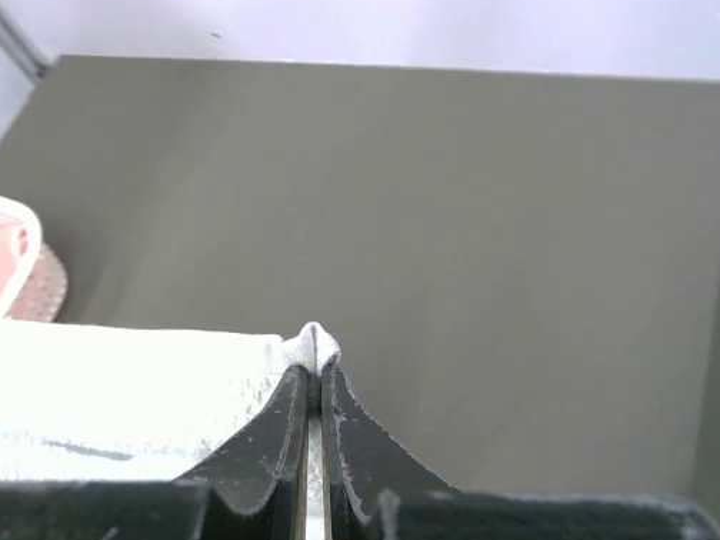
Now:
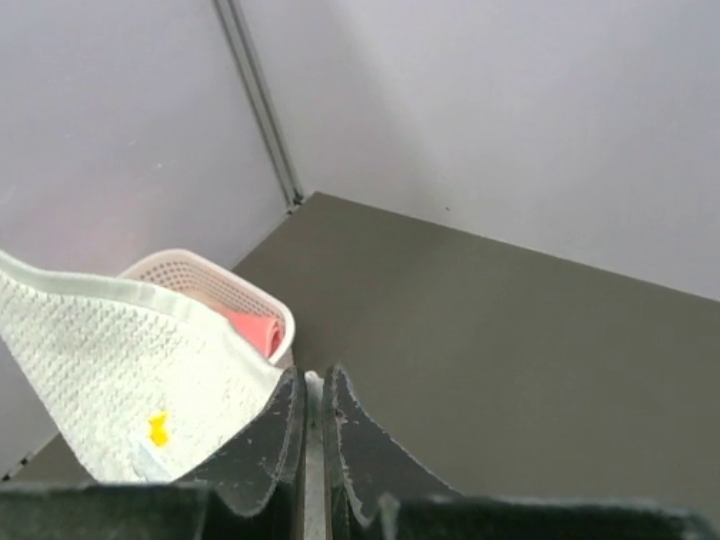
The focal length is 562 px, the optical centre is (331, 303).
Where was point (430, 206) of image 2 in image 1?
[195, 37]
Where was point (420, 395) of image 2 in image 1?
[224, 270]
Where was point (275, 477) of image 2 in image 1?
on the gripper
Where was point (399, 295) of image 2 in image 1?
[180, 157]
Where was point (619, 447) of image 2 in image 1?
[453, 268]
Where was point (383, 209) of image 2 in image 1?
[145, 56]
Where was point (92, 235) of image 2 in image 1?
out of view
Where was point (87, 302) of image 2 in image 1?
out of view
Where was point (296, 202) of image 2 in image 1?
[39, 73]
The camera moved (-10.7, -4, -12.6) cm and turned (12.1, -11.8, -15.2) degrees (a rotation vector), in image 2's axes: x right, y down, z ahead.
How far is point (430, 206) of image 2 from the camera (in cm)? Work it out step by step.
Match in image 1: (195, 37)
Lens distortion: small
With the camera's turn undone = (195, 37) rotated by (-12.1, 11.8, 15.2) degrees = (370, 164)
Shift in x = 370 - 430 = -60 px
Pixels from centre = 370 - 331 = 39 px
Depth = (focal length · move right - pixels from centre · move ahead) / shift = (562 · (-10.7) - 39 · (-12.6)) / (-60) = (-6013.4 - (-491.4)) / (-60) = -5522 / (-60) = 92.0 cm
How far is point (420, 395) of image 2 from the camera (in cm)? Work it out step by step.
Match in image 1: (224, 270)
Lens distortion: small
With the camera's turn undone = (224, 270) rotated by (-12.1, 11.8, 15.2) degrees = (336, 376)
Shift in x = 336 - 420 = -84 px
Pixels from centre = 336 - 331 = 5 px
Depth = (focal length · move right - pixels from centre · move ahead) / shift = (562 · (-10.7) - 5 · (-12.6)) / (-84) = (-6013.4 - (-63)) / (-84) = -5950.4 / (-84) = 70.8 cm
